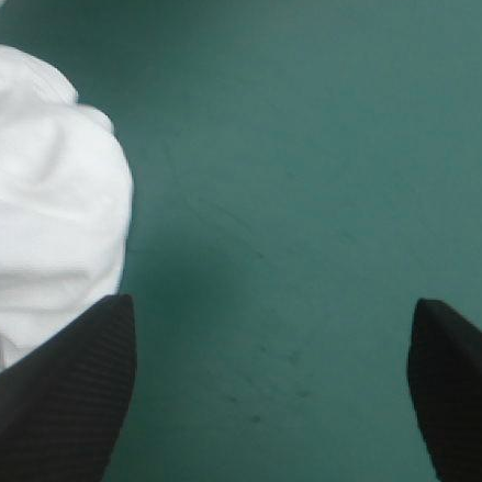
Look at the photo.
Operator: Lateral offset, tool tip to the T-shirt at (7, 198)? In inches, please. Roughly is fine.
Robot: left: 5 inches
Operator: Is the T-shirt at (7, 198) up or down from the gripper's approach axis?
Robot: down
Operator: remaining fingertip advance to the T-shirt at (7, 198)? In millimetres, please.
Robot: 143 millimetres
